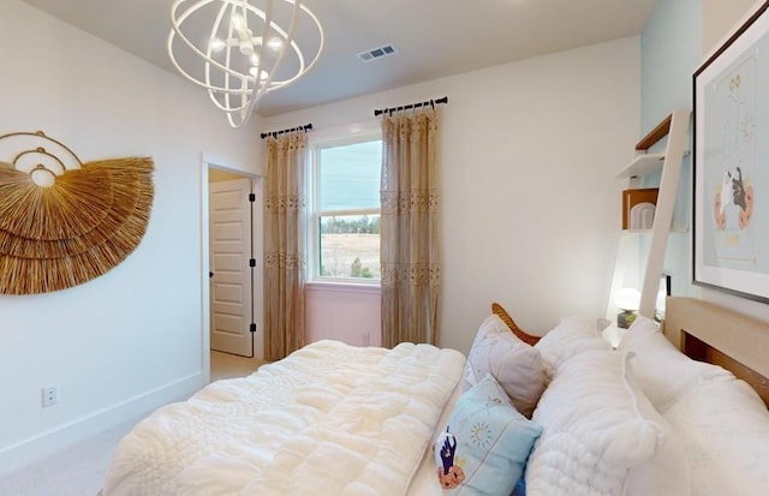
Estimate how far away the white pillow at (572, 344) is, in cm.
141.3
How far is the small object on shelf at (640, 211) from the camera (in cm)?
192.0
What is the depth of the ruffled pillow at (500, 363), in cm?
122.8
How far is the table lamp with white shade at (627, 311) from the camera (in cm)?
209.0
